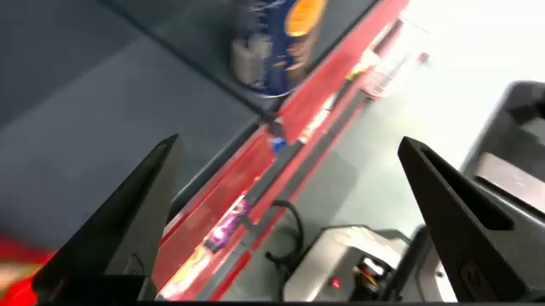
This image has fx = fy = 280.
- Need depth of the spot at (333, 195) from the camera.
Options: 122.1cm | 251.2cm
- 122.1cm
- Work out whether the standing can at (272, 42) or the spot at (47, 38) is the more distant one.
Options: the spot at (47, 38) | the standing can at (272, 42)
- the spot at (47, 38)
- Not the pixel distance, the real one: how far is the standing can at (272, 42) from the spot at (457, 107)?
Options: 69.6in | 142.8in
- 69.6in
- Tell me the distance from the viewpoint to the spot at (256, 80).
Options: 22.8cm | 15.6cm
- 22.8cm
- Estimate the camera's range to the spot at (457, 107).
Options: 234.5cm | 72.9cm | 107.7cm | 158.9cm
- 158.9cm
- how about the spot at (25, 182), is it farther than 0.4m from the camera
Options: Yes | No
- No
